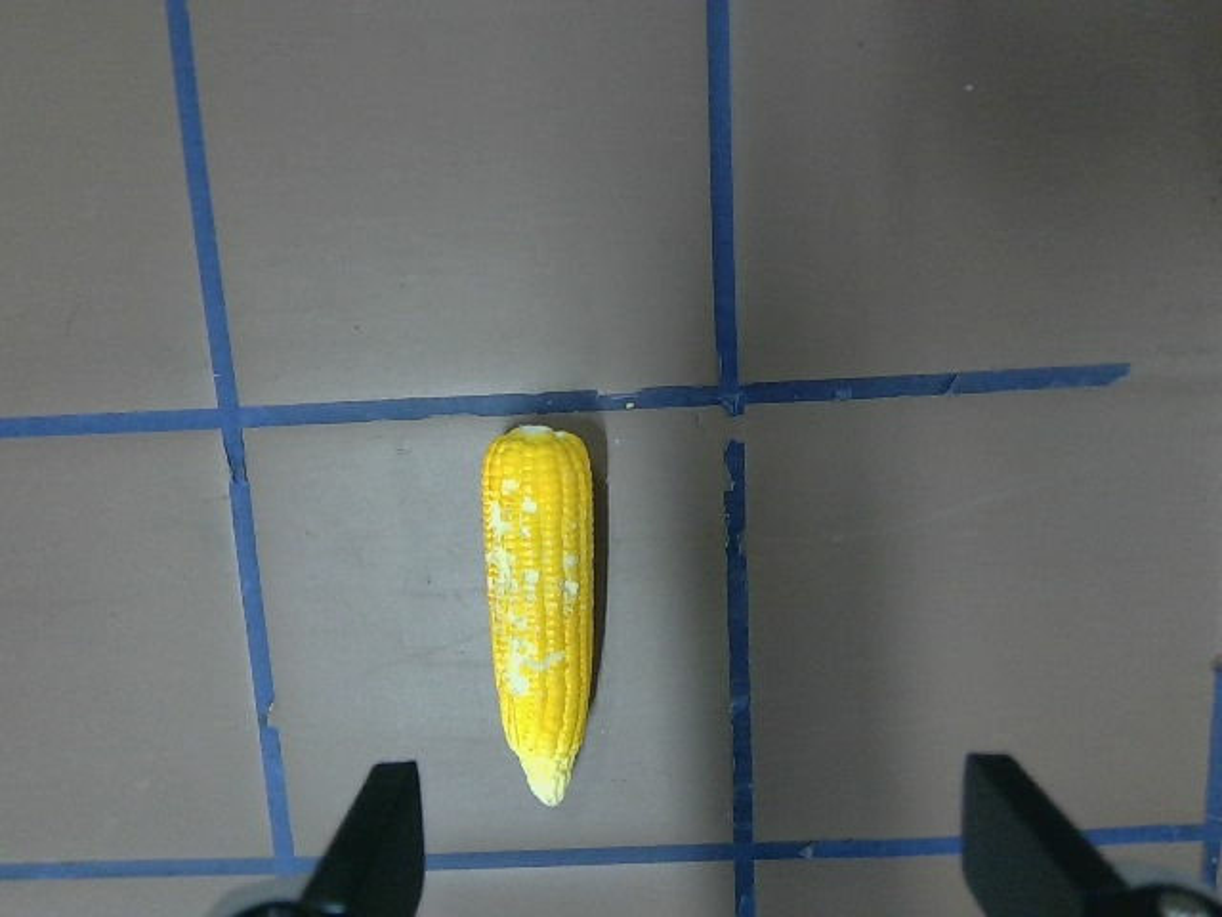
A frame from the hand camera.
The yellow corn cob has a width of 4.4 centimetres.
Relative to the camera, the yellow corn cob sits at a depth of 37.8 centimetres.
